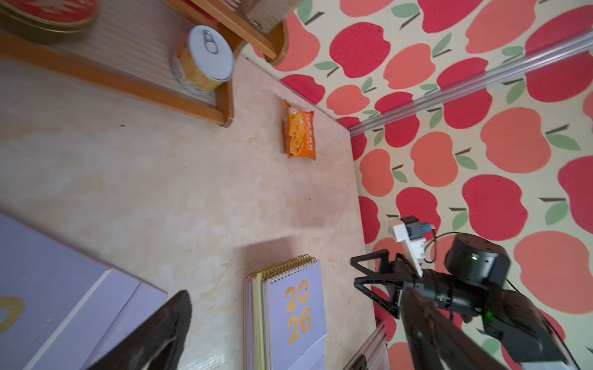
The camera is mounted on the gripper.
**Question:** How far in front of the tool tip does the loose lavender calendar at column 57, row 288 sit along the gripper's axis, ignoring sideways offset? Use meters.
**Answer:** 0.074 m.

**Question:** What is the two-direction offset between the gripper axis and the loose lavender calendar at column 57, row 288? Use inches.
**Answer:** 9.0 in left and 3.6 in down.

